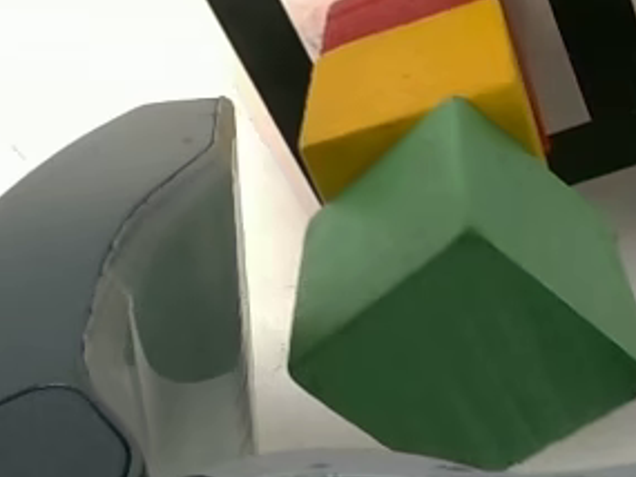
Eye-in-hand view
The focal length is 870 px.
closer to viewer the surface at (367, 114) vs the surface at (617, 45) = the surface at (367, 114)
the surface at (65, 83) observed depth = 9.6 in
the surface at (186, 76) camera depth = 9.5 in
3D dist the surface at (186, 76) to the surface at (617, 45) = 4.5 in
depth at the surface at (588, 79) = 9.2 in
